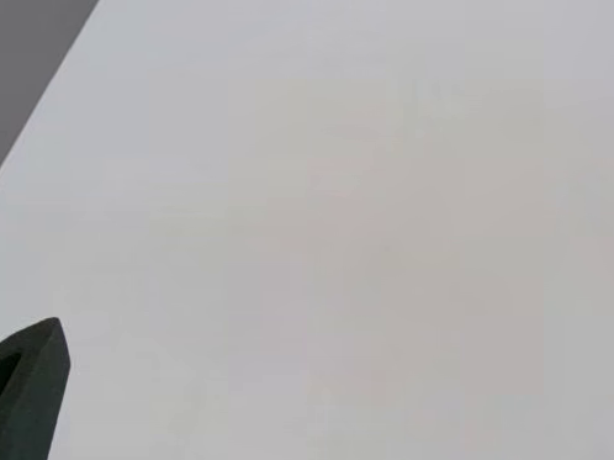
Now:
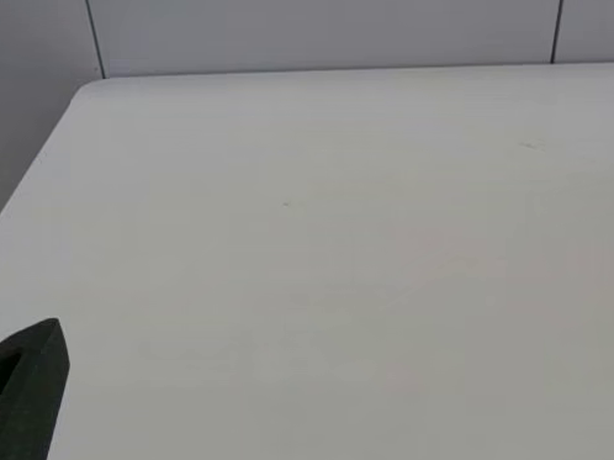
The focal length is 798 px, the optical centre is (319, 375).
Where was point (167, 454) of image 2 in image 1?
[241, 321]
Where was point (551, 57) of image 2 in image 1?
out of view
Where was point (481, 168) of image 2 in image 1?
[600, 23]
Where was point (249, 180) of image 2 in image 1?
[343, 19]
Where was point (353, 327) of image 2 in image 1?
[442, 199]
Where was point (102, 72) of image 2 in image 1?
out of view
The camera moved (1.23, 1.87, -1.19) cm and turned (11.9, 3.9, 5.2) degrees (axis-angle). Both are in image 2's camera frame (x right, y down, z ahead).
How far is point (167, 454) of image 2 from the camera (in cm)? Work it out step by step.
In image 1: (241, 321)
Lens distortion: small
Without the rotation = (241, 321) rotated by (-11.9, -3.9, -5.2) degrees = (188, 498)
Shift in y = 498 - 454 = 44 px
Pixels from centre = 498 - 375 = 123 px
Depth = (focal length * move down - pixels from centre * move ahead) / shift = (798 * 1.87 - 123 * (-1.19)) / 44 = (1492.26 - (-146.37)) / 44 = 1638.63 / 44 = 37.2 cm
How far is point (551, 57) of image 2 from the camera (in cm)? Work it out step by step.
In image 1: out of view, so can't triangulate
Depth by eye: about 70.0 cm
